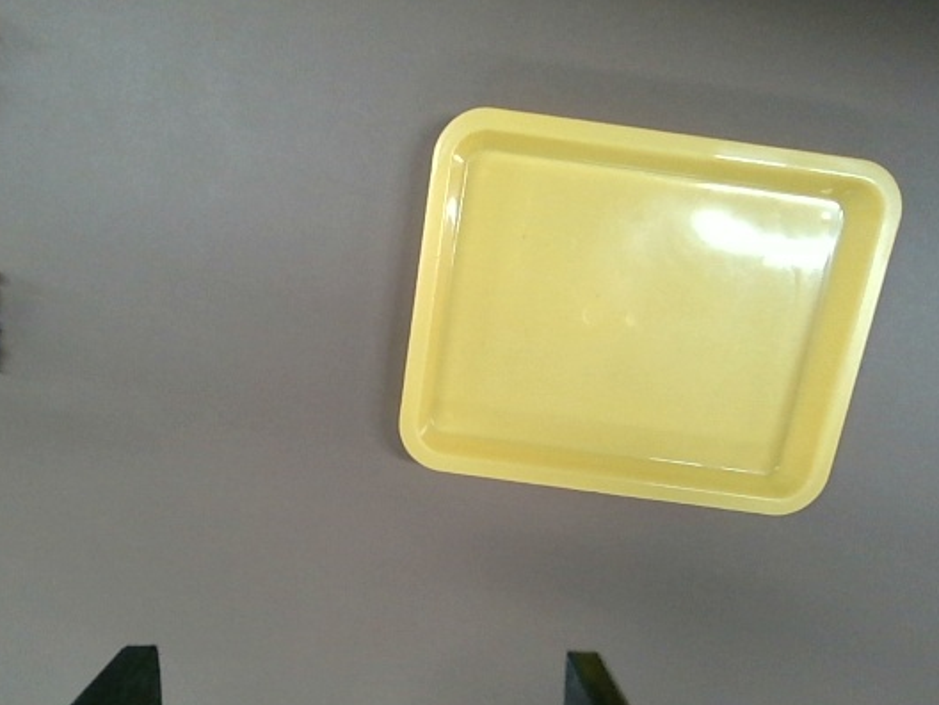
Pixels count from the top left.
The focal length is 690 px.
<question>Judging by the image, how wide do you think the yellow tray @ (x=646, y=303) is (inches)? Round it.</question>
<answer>13 inches.</answer>
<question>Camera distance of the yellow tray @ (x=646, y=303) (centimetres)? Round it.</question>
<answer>53 centimetres.</answer>
